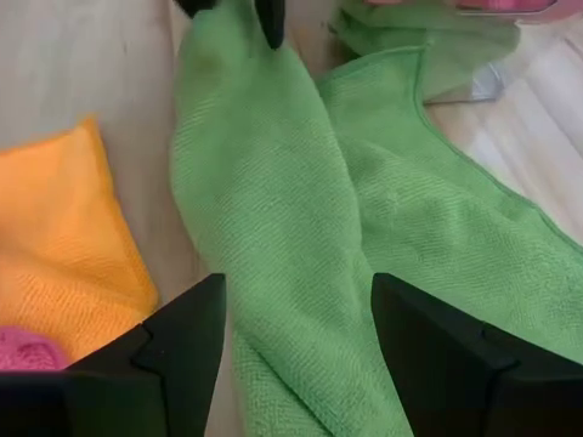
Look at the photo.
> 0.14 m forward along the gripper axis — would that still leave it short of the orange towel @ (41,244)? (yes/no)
No
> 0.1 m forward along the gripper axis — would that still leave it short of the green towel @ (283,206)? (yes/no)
No
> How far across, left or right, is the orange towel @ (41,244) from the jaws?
Left by 11.0 cm
